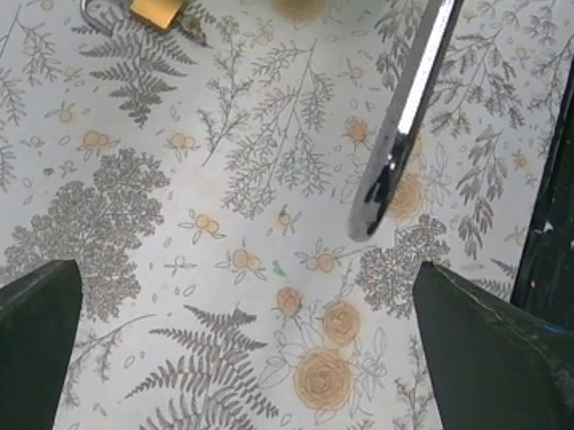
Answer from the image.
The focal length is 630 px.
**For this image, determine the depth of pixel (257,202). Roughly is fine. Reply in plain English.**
Pixel (257,202) sits about 45 centimetres away.

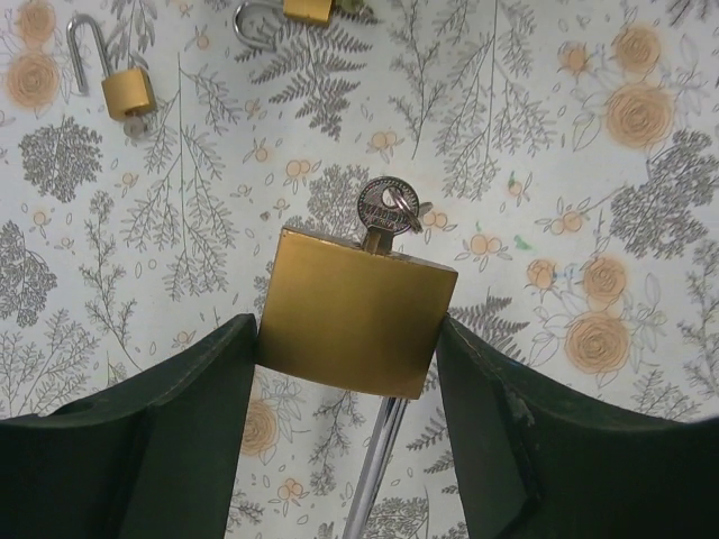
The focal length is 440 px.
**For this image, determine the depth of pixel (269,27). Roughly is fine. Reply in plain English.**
Pixel (269,27) sits about 29 centimetres away.

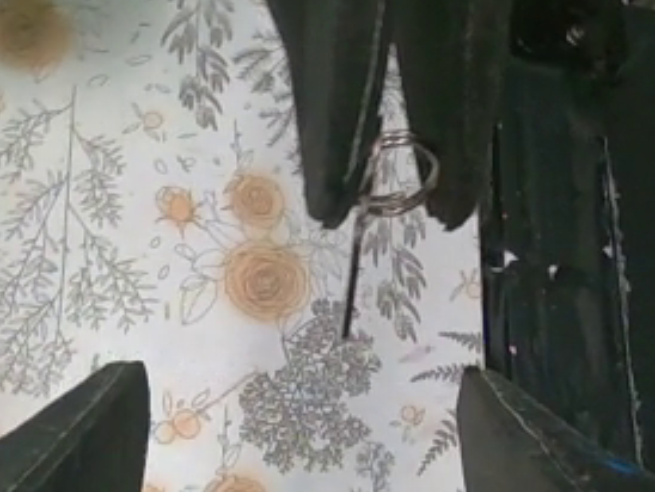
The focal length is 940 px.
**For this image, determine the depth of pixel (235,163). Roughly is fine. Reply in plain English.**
Pixel (235,163) sits about 46 centimetres away.

